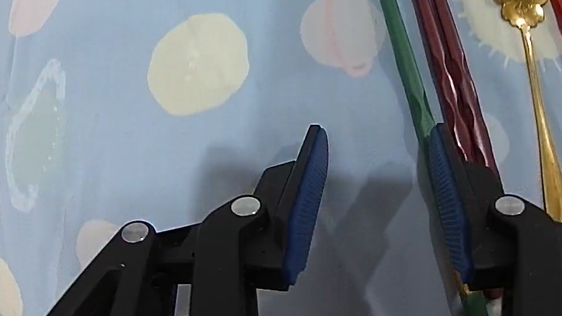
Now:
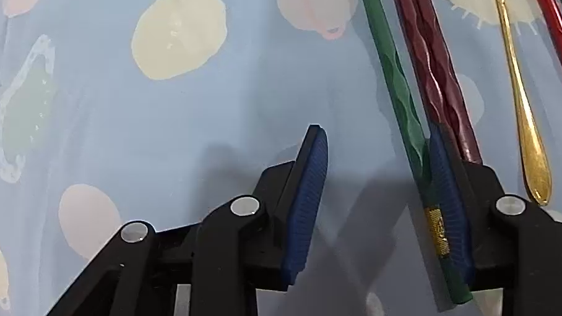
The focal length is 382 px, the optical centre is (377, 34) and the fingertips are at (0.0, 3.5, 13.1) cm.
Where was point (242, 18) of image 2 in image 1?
[261, 49]
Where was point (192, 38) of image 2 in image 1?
[211, 71]
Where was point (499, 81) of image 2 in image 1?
[524, 121]
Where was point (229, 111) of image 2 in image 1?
[251, 149]
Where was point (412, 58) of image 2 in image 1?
[440, 98]
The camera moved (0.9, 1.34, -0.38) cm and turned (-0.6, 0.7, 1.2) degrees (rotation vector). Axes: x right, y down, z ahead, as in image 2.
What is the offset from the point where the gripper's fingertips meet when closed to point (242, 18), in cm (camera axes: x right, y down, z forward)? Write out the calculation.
In image 1: (261, 49)
Lens distortion: too large to triangulate
Estimated depth: about 15.2 cm
Right of the camera: about -5.6 cm
Down from the camera: about -0.7 cm
Offset = (right, down, depth) - fingertips = (-5.6, -0.7, 15.2) - (0.0, 3.5, 13.1) = (-5.6, -4.2, 2.1) cm
Between the fingers? no
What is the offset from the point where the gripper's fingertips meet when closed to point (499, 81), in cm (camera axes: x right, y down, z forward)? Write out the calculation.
In image 1: (524, 121)
Lens distortion: too large to triangulate
Estimated depth: about 15.1 cm
Right of the camera: about 5.0 cm
Down from the camera: about 1.9 cm
Offset = (right, down, depth) - fingertips = (5.0, 1.9, 15.1) - (0.0, 3.5, 13.1) = (5.0, -1.6, 2.0) cm
Between the fingers? no
